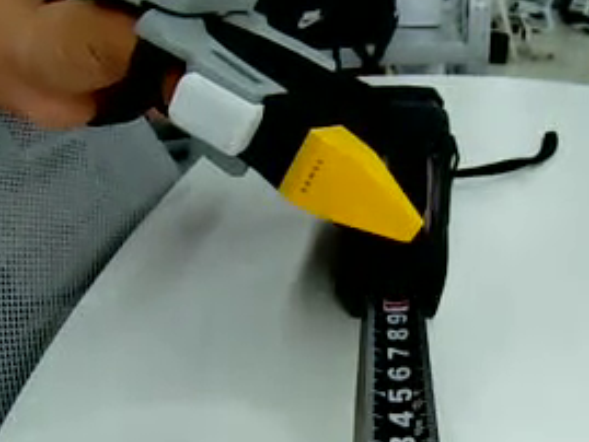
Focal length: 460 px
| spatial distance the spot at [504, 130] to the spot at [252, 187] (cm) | 21.3 |
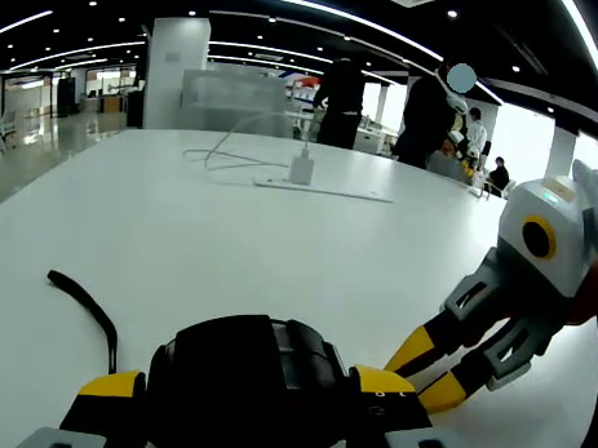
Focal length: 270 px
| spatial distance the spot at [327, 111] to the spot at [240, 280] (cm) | 267.8 |
